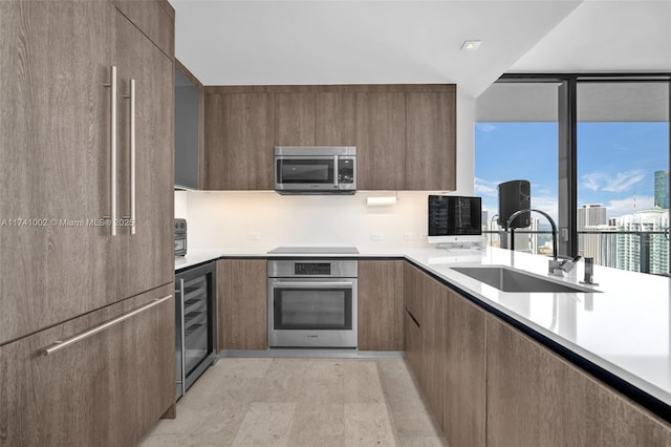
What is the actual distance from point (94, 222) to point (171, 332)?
2.93 feet

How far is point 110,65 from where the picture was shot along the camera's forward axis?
4.94ft

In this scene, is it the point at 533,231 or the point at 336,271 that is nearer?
the point at 336,271

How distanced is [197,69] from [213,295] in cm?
190

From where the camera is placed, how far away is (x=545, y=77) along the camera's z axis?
368 centimetres

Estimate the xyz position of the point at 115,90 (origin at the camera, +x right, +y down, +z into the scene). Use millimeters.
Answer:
(-915, -553, 1493)

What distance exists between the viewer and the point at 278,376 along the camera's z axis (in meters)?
2.73

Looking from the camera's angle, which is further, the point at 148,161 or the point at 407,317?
the point at 407,317

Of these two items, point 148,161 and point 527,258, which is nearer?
point 148,161

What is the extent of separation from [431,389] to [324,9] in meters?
2.29

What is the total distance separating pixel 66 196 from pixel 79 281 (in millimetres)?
317

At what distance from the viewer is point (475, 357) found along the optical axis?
1365 mm

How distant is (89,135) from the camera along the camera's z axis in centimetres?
138

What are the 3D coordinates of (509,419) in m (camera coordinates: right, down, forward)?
(0.52, 0.59, 1.07)

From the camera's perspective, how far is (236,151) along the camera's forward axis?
3396 millimetres

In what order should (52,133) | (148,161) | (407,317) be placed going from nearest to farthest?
1. (52,133)
2. (148,161)
3. (407,317)

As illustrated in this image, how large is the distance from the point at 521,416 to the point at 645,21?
3245 mm

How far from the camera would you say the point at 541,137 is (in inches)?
190

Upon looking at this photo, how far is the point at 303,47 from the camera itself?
259 cm

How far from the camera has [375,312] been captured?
3082 mm

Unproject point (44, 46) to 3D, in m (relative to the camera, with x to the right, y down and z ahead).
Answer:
(-0.95, -0.58, 1.17)

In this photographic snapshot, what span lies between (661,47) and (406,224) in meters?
2.70

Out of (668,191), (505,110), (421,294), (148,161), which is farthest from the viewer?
(505,110)
